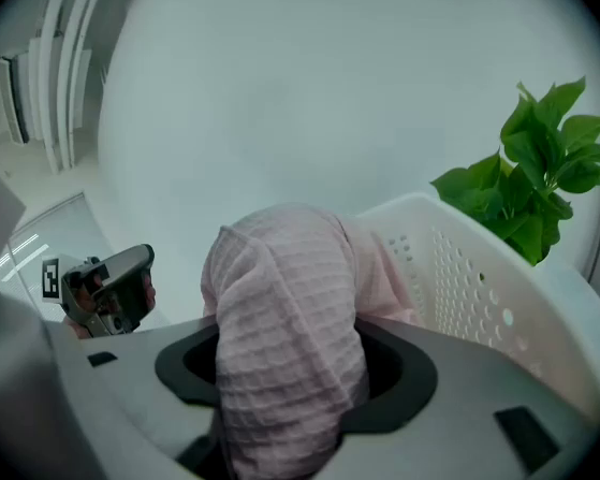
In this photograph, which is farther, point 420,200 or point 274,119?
point 274,119

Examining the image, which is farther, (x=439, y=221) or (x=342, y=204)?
(x=342, y=204)

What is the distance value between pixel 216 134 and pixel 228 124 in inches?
2.59

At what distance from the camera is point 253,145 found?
0.440 metres

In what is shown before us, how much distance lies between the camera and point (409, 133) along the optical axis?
0.304 metres

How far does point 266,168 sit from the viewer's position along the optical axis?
0.469 m

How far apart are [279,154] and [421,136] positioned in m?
0.380

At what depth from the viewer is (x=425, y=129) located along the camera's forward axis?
28.4cm

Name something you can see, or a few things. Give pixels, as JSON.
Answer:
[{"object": "basket wall", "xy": [464, 284]}]

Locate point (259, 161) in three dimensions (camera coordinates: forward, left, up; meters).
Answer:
(0.464, 0.127, 0.245)

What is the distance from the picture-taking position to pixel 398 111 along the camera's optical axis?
0.284 meters

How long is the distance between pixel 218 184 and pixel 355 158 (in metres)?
0.495

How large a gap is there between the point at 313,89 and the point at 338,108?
0.082 m

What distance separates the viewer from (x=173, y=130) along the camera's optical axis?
48.3 centimetres

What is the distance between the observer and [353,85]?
0.924ft

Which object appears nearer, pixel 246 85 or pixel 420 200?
pixel 420 200

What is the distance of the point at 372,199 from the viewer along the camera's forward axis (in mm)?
421

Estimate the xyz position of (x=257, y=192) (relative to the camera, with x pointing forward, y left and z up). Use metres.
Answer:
(0.529, 0.147, 0.162)
